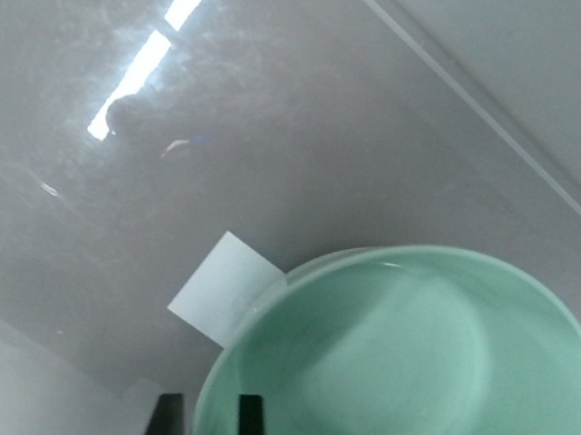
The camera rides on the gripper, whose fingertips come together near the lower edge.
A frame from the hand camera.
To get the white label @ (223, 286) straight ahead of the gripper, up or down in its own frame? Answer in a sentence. For pointing at the white label @ (223, 286), the required vertical shift in gripper coordinates is up.
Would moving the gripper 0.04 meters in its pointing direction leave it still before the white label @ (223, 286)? Nope.
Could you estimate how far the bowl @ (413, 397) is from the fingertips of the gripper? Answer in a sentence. The distance separating the bowl @ (413, 397) from the fingertips is 8.1 centimeters.
